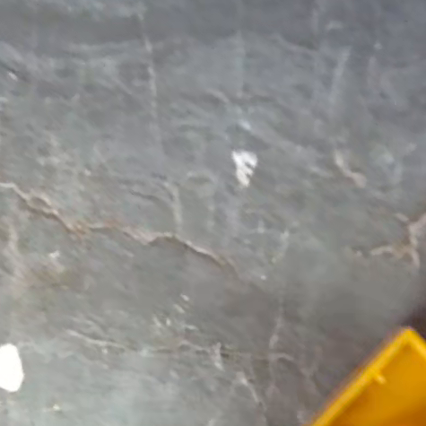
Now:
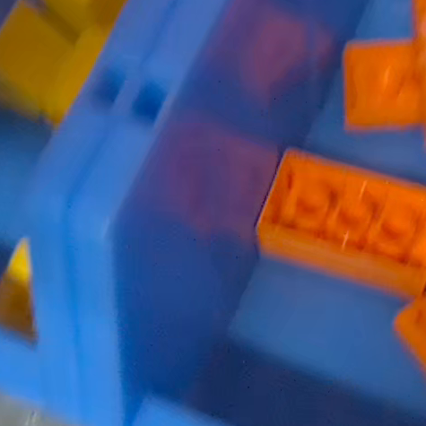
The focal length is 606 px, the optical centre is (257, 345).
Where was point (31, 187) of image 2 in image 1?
out of view
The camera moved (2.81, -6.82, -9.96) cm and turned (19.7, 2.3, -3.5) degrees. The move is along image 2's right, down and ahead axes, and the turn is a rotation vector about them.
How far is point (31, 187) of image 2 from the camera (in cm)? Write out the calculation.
Match in image 1: out of view, so can't triangulate
Depth ≈ 13.2 cm
